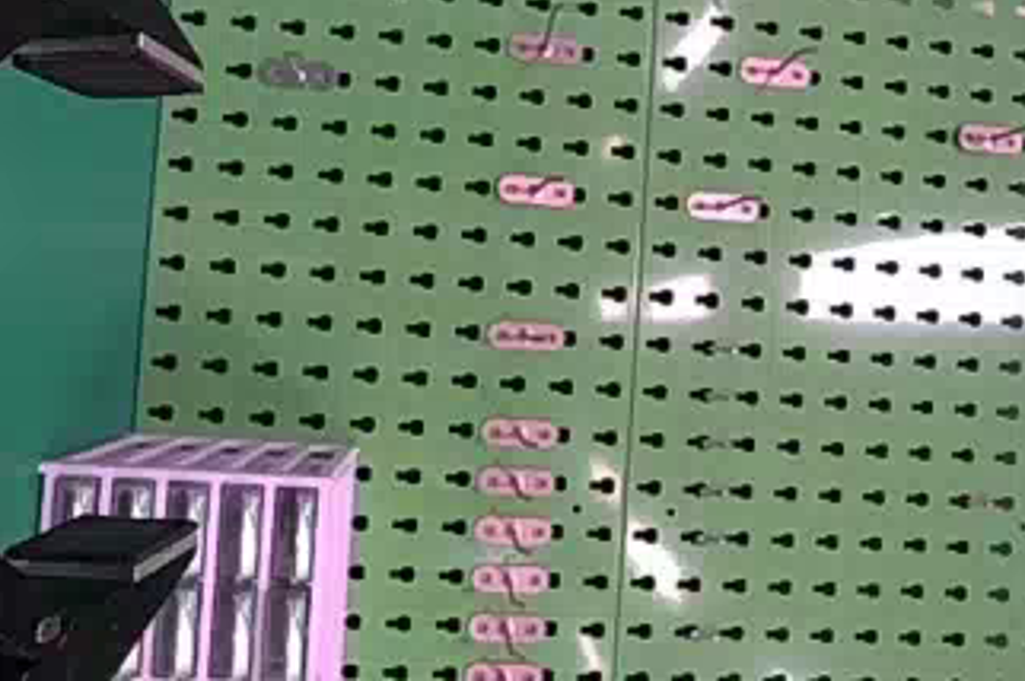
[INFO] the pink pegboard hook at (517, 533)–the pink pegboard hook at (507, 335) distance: 19.9 centimetres
